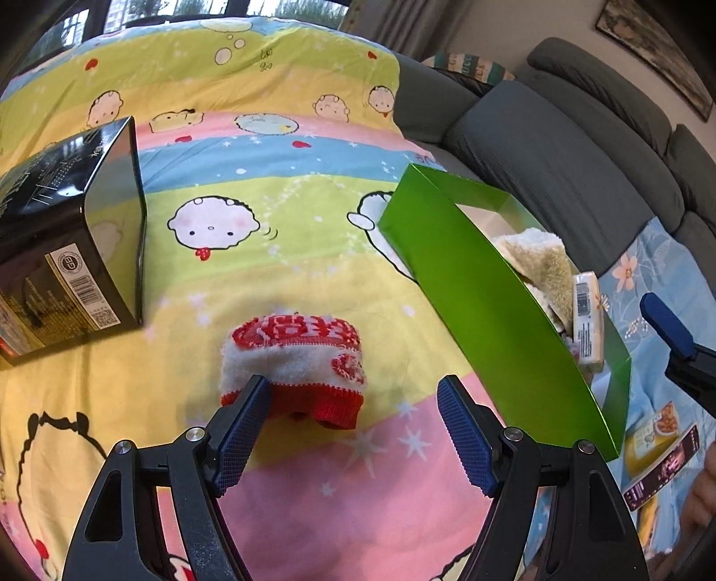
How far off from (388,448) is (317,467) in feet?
0.134

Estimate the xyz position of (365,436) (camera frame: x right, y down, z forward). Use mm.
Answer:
(6, 72, 140)

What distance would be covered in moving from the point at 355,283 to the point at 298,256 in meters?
0.048

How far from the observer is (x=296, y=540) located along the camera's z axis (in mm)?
95

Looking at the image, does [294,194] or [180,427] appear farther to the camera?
[294,194]

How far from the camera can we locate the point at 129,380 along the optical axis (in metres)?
0.112

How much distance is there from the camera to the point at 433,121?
0.615m

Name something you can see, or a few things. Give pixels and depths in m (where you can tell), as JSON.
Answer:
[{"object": "red-and-white knitted sock", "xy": [296, 358], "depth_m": 0.115}, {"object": "green box", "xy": [497, 309], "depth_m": 0.165}, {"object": "cartoon-print quilt", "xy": [278, 250], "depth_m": 0.200}, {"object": "black box", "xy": [67, 237]}]

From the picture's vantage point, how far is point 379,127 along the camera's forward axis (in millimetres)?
499

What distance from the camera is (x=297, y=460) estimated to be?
122 millimetres

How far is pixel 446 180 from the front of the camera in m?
0.240

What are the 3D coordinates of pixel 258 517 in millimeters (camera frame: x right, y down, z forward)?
(-46, 101, 97)

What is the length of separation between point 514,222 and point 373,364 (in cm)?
29.0

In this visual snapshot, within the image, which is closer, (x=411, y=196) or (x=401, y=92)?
(x=411, y=196)

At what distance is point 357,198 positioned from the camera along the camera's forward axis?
0.917 ft

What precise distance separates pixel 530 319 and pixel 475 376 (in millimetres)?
64

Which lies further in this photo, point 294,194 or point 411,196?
point 294,194

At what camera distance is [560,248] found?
0.177 meters
